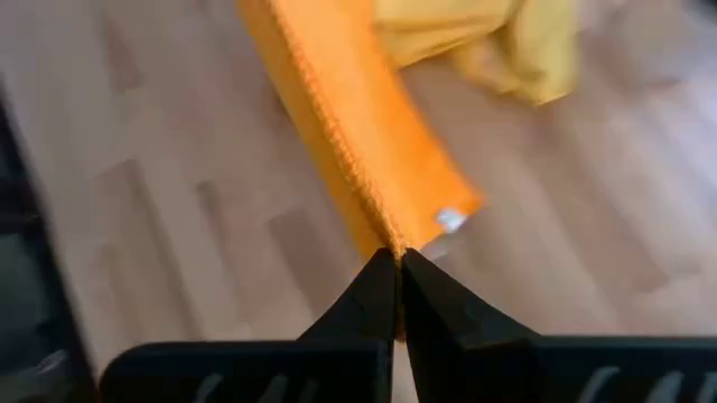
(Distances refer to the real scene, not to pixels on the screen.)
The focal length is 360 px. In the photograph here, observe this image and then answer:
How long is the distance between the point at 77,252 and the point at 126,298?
0.211 feet

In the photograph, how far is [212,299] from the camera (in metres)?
0.32

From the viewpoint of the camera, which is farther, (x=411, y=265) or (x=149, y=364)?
(x=411, y=265)

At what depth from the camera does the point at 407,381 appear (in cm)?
29.9

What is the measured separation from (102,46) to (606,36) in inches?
20.21

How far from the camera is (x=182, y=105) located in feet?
1.16

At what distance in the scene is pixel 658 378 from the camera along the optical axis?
35 millimetres

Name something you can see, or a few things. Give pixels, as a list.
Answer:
- small white tag (450, 219)

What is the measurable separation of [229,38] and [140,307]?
272 mm

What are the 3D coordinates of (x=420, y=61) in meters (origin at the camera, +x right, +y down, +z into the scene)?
(0.056, -0.141, 0.360)

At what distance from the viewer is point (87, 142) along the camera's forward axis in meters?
0.35

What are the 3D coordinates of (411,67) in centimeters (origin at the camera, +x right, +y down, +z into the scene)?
(4.7, -13.4, 35.9)

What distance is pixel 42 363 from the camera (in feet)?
1.01

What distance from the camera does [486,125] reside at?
1.131 ft

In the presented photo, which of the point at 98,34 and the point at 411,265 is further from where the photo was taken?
the point at 98,34

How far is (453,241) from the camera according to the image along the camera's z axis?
323 mm

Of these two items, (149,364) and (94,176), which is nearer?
(149,364)

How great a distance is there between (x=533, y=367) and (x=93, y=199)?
40.4 cm
